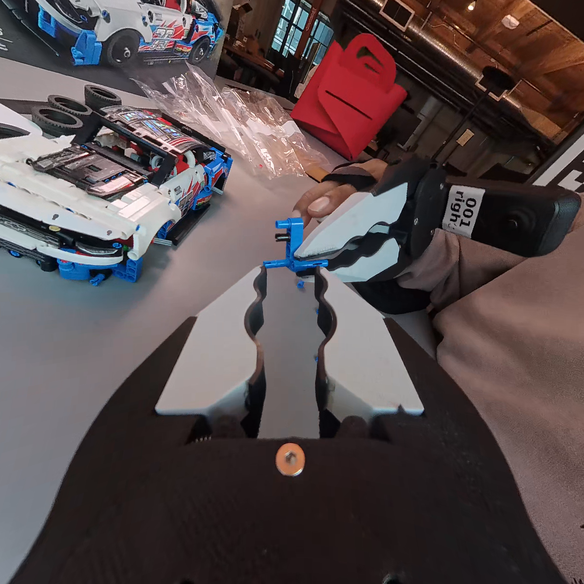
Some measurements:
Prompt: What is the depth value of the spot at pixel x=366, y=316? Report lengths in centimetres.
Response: 9.5 centimetres.

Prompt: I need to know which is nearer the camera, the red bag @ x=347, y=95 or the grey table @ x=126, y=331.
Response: The grey table.

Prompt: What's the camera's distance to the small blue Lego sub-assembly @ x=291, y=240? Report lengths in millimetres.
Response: 148 millimetres.

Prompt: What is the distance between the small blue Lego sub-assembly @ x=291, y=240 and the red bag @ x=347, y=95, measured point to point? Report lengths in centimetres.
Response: 94.8 centimetres.

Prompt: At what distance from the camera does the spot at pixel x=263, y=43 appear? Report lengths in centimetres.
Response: 423.7 centimetres.

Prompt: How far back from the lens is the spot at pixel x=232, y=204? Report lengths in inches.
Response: 14.1 inches.

